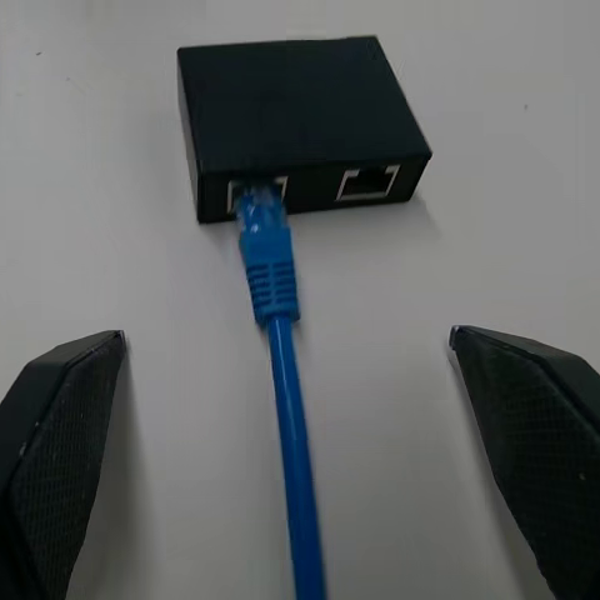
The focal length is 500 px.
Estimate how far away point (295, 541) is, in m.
0.09
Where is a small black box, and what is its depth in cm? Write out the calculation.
Position in the image: (314, 118)
Opposite edges: (185, 136), (410, 111)
Size in pixels = sqrt((410 - 185)**2 + (136 - 111)**2) = 226 px
True size ~ 5.6 cm
Depth = focal length * true size / size in pixels = 500 * 5.6 / 226 = 12.4 cm
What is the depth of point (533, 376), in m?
0.07
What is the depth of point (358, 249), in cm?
12.3
